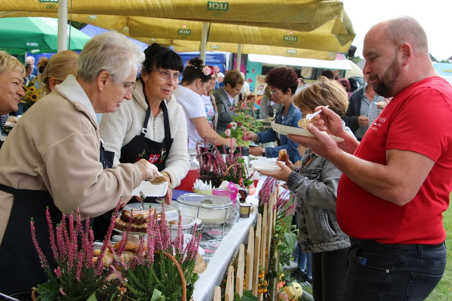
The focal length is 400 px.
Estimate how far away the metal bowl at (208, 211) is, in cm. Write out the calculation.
Opposite edges: (176, 199), (228, 209)
Physical span ≈ 28.6 cm
Span in pixels = √((228 − 176)² + (209 − 199)²) = 53 px
Distance = focal length × physical span / span in pixels = 400 × 28.6 / 53 = 215.8 cm
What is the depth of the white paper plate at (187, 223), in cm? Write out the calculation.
Opposite edges: (171, 229), (200, 219)
Physical span ≈ 14.8 cm
Span in pixels = √((200 − 171)² + (229 − 219)²) = 31 px
Distance = focal length × physical span / span in pixels = 400 × 14.8 / 31 = 191.0 cm
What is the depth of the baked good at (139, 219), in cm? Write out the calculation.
Opposite edges: (115, 219), (160, 219)
Physical span ≈ 20.0 cm
Span in pixels = 160 − 115 = 45 px
Distance = focal length × physical span / span in pixels = 400 × 20.0 / 45 = 177.8 cm
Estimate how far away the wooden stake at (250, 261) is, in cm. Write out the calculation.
Opposite edges: (251, 226), (248, 290)
Physical span ≈ 32.9 cm
Span in pixels = √((251 − 248)² + (290 − 226)²) = 64 px
Distance = focal length × physical span / span in pixels = 400 × 32.9 / 64 = 205.6 cm
